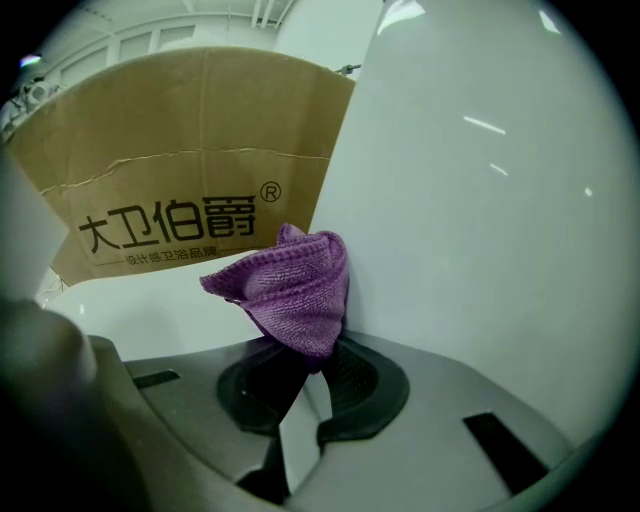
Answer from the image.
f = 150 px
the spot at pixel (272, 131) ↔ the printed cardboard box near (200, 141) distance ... 9.1 centimeters.
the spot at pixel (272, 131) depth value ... 15.9 centimeters.
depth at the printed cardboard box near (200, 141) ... 13.0 centimeters.
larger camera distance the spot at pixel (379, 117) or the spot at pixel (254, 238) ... The spot at pixel (254, 238).
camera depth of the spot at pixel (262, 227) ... 25.7 centimeters.
